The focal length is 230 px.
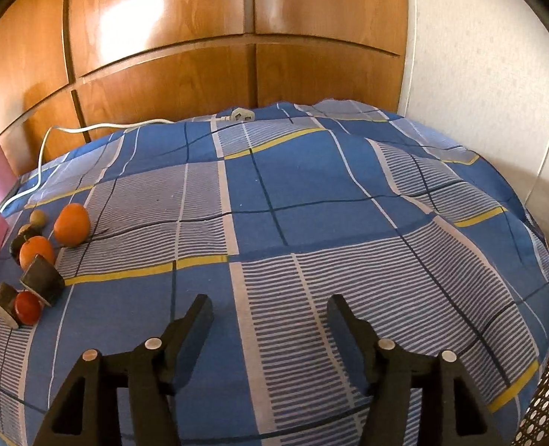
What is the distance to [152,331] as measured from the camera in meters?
0.105

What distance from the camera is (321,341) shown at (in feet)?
0.345

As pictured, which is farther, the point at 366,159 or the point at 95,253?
the point at 366,159

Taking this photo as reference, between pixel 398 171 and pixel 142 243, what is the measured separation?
25.5 centimetres

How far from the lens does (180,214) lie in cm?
18.4

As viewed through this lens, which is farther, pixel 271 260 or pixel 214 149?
pixel 214 149

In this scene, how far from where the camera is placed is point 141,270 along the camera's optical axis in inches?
5.43

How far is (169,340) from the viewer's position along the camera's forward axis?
7.1 cm

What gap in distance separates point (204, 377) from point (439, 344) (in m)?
0.132

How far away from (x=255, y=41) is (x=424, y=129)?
1.254 ft

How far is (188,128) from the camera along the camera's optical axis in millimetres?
290

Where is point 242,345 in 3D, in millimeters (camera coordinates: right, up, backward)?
(-16, -61, -103)

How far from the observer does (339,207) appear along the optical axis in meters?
0.193

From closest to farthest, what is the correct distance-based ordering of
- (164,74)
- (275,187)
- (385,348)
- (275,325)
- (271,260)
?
(385,348)
(275,325)
(271,260)
(275,187)
(164,74)

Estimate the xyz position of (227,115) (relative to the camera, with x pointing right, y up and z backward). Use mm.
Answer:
(-88, 207, -402)

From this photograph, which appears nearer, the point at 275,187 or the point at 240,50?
the point at 275,187

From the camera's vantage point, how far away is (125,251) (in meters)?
0.153

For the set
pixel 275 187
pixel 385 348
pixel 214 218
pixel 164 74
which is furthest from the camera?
pixel 164 74

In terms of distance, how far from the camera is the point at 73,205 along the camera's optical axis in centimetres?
14.8

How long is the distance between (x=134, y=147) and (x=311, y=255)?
0.318 meters

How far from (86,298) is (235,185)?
164 mm

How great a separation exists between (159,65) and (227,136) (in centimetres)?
26.7

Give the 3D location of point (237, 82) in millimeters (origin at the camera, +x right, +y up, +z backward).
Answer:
(-73, 288, -402)
